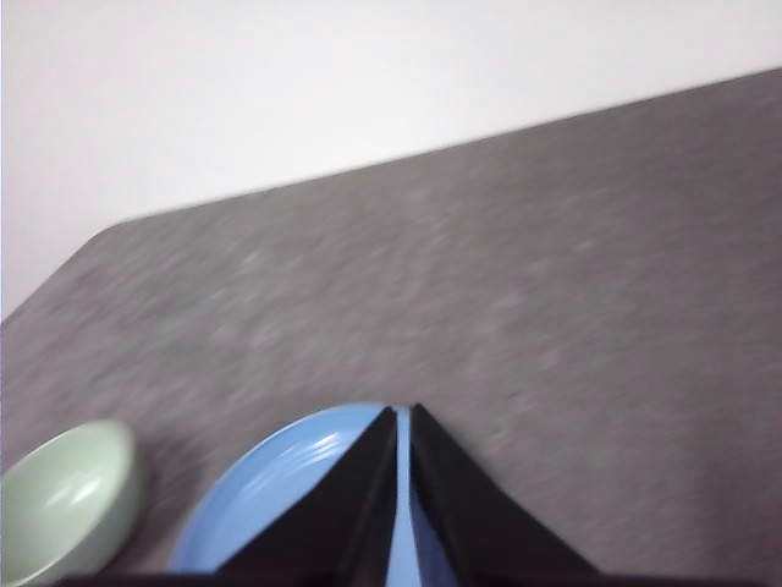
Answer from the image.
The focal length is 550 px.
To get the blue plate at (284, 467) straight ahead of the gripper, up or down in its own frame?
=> down
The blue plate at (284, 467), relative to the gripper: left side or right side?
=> left
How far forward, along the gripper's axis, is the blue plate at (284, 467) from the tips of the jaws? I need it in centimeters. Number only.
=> 21.9
